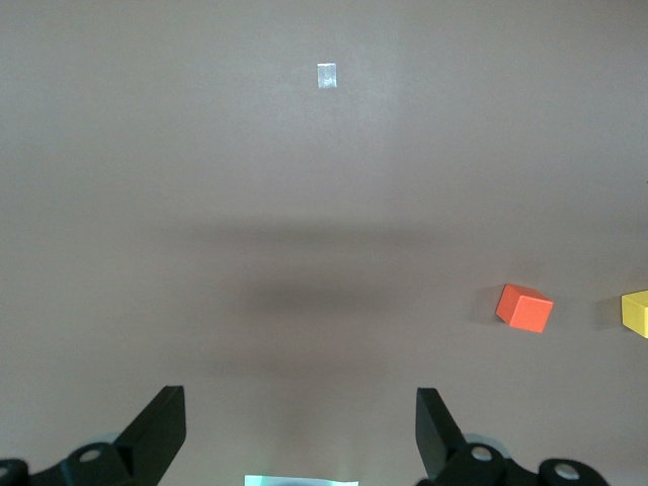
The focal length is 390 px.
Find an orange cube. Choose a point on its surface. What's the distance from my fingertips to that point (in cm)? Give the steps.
Where the fingertips would meet: at (302, 395), depth ≈ 16.4 cm
Orange cube: at (525, 309), depth ≈ 54.3 cm
Forward = object depth - fingertip depth = 54.3 - 16.4 = 37.9 cm
Right of the fingertips ≈ 28.7 cm
Down from the fingertips ≈ 2.4 cm
Straight-line distance = √(forward² + right² + down²) = √(37.9² + 28.7² + 2.4²) = 47.6 cm
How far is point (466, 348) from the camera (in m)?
0.610
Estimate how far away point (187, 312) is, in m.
0.592
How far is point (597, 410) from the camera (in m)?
0.640
